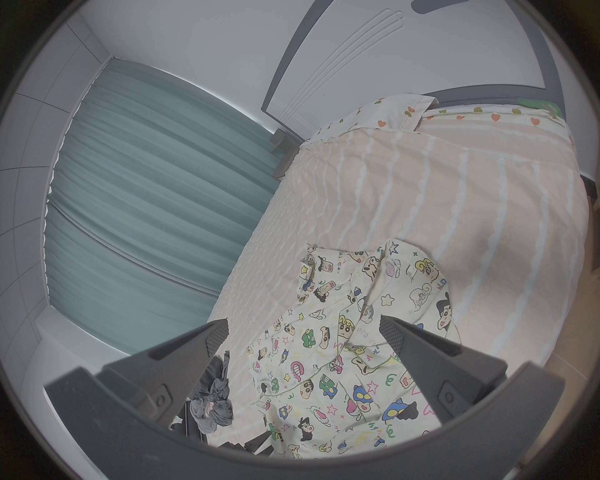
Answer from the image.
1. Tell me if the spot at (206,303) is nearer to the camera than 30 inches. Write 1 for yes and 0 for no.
0
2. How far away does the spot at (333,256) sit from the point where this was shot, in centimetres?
approx. 38.4 centimetres
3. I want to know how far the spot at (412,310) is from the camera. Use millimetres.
approx. 203 millimetres
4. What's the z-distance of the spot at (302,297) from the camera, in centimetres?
approx. 42.8 centimetres
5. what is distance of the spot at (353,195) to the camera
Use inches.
approx. 15.9 inches
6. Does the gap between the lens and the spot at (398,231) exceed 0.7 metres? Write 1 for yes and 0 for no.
0
